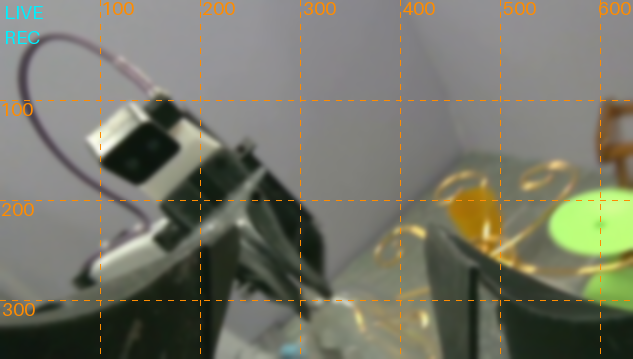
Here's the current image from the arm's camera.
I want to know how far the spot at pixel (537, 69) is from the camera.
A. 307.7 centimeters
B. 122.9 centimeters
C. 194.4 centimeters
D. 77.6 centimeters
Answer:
D.
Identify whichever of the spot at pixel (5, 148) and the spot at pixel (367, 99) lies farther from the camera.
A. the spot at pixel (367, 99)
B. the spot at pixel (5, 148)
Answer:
A.
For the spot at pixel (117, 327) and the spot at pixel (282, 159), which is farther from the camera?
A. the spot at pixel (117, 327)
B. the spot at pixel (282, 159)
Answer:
B.
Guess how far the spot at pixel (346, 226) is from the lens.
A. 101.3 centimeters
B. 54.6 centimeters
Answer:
A.
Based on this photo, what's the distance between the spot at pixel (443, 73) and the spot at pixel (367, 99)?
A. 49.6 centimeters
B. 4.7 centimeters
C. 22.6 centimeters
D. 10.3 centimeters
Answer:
C.
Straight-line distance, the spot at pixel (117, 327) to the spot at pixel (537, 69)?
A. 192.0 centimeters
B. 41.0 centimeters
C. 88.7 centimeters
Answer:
C.
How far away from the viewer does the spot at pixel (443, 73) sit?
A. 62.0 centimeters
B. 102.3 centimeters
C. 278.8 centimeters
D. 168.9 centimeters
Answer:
B.
